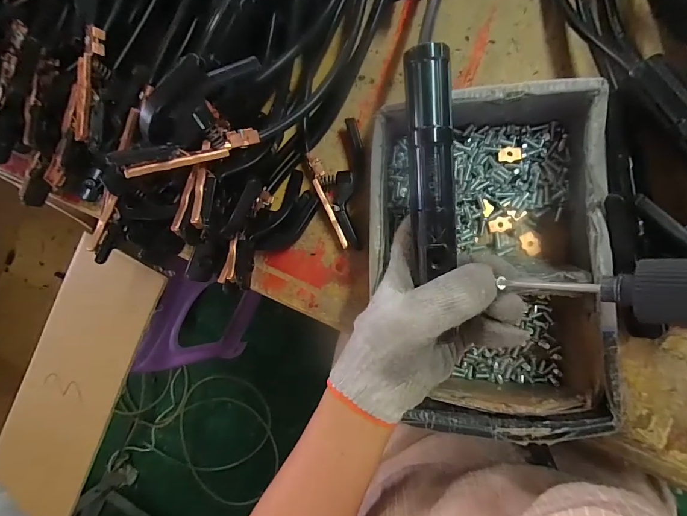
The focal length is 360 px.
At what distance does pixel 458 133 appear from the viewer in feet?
1.041

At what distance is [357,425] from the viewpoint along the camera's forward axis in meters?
0.250

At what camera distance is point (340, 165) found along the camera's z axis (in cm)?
35.0

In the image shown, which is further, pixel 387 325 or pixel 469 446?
pixel 469 446

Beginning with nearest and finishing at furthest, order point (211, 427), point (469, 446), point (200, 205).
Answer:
point (200, 205), point (469, 446), point (211, 427)

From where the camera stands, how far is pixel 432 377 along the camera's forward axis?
25.8cm

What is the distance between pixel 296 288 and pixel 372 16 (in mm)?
258

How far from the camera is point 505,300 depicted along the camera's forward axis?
22.4 cm

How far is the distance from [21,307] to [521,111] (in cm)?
100.0

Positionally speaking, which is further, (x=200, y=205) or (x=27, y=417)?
(x=27, y=417)

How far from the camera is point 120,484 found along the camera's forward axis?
1242 mm

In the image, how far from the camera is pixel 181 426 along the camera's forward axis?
118.6 cm

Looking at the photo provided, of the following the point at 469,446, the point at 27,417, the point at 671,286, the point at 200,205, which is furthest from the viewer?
the point at 27,417

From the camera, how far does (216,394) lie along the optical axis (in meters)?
1.237

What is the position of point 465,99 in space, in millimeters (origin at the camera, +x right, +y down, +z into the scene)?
(92, -120, 274)

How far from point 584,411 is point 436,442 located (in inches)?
6.08

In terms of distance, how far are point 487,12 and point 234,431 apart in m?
1.312

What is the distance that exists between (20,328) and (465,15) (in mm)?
1002

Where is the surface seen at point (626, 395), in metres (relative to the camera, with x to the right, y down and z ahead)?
(0.240, 0.117, 0.306)

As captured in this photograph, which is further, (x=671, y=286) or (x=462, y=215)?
(x=462, y=215)

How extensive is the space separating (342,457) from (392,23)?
1.243 feet

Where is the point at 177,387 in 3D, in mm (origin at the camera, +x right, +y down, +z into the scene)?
(-561, 438, 1208)

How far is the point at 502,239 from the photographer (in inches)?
12.63
